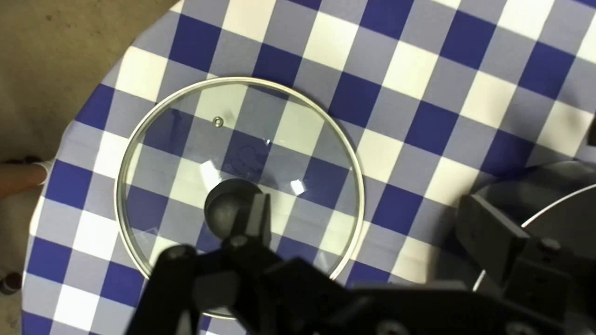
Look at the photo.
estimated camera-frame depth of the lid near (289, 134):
33.2 centimeters
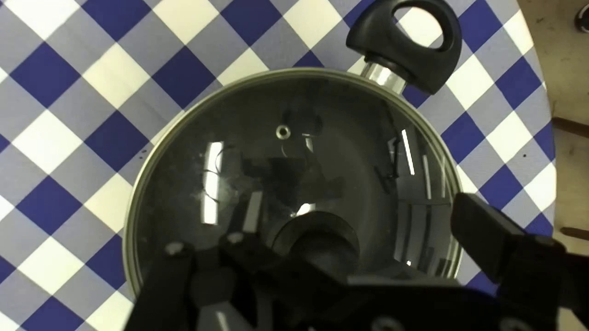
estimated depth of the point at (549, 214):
40.5 centimeters
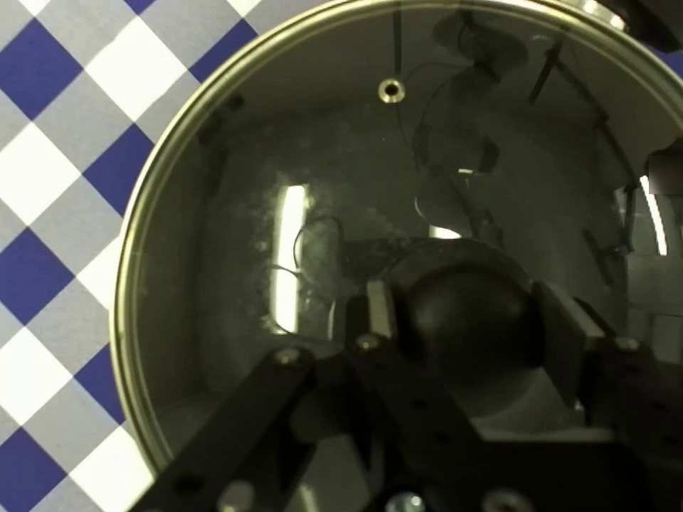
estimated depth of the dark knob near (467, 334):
14.8 centimeters
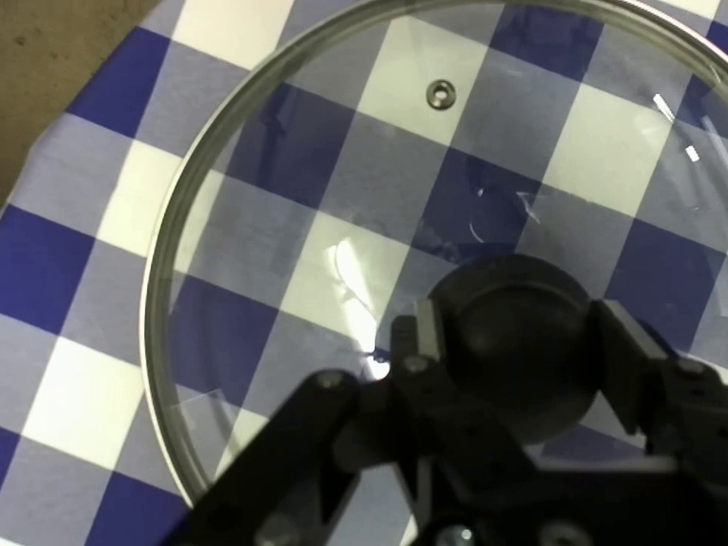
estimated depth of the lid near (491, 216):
21.7 centimeters
